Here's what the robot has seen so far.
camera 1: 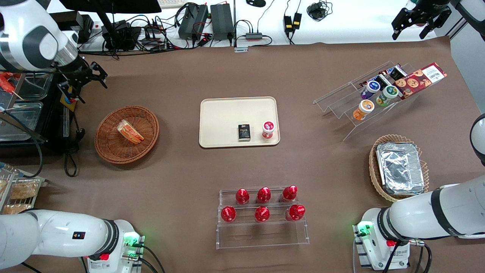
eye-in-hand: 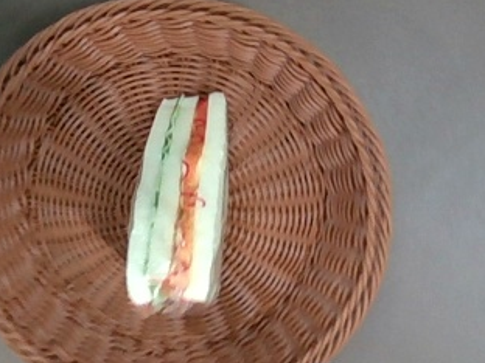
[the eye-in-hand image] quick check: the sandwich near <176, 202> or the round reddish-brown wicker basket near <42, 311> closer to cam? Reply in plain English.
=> The nearer to the camera, of the sandwich near <176, 202> and the round reddish-brown wicker basket near <42, 311>, is the sandwich.
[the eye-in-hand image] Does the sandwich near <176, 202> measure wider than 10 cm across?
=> nope
